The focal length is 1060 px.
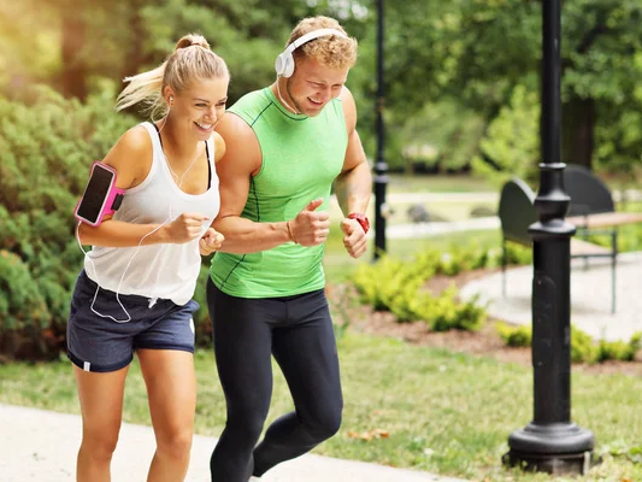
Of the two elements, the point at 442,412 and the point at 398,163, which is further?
the point at 398,163

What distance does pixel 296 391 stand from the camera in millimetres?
3714

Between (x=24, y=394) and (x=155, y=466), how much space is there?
346 cm

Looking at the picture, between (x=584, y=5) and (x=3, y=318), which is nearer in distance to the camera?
(x=3, y=318)

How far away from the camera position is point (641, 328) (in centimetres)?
929

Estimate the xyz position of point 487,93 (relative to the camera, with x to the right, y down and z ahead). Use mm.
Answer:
(4544, -4034, 28935)

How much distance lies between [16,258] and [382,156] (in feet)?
28.0

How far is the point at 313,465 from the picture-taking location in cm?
491

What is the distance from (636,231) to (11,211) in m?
10.7

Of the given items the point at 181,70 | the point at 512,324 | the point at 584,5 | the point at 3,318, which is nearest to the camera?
the point at 181,70

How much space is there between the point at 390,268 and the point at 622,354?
3.67 meters

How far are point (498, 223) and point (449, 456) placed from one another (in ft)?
63.2

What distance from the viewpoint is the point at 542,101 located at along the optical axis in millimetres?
5054

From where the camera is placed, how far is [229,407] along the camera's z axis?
3615mm

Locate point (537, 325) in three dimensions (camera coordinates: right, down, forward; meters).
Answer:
(1.04, 0.41, 5.06)

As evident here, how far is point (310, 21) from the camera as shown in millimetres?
3455

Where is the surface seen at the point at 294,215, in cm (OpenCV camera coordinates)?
(-9, -9, 357)

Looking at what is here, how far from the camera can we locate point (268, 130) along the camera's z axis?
137 inches

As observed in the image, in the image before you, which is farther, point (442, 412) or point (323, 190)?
point (442, 412)

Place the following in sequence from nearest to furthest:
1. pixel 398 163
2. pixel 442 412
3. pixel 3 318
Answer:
pixel 442 412
pixel 3 318
pixel 398 163

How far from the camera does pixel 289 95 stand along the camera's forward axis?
138 inches

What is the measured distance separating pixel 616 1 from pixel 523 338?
53.5 ft

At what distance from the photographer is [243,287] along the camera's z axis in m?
3.57
